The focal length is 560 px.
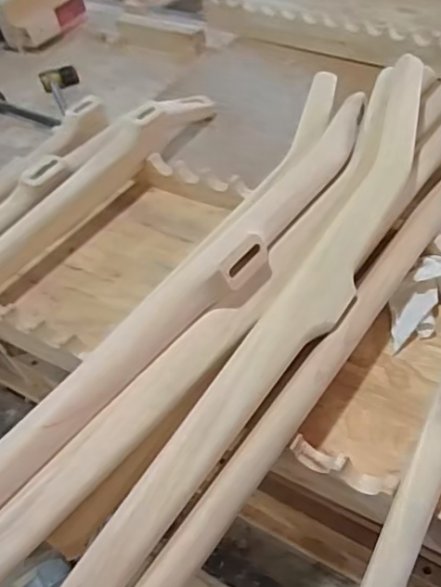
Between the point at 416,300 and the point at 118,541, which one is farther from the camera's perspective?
the point at 416,300

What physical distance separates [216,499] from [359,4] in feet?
4.292

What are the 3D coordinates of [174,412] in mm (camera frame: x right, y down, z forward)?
(-42, 111, 513)

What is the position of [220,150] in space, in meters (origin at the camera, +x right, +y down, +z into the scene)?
(0.007, -0.234, 1.034)

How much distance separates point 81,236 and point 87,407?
0.464 metres

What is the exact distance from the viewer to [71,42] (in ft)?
6.079

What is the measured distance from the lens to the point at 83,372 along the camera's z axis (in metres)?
0.501

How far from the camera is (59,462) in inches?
18.00

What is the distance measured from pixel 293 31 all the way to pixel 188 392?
947 millimetres

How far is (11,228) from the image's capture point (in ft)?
2.660

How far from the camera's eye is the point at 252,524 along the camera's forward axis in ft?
2.239

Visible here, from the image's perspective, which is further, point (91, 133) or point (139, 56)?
point (139, 56)

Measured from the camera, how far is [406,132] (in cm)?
68.6

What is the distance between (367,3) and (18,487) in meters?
1.346

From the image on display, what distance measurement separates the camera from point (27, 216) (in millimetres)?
827

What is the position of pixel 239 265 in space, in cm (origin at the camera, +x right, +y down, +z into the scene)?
(2.0, -2.3, 55.5)

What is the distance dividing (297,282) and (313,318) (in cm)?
3.9

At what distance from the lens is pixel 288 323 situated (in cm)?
53.3

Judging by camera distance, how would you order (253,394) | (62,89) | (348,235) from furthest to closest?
(62,89)
(348,235)
(253,394)

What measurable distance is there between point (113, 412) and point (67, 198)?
0.451 meters

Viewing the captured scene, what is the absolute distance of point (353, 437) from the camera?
54.2 cm

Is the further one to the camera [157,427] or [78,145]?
[78,145]

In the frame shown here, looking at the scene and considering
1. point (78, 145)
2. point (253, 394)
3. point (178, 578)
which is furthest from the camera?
point (78, 145)
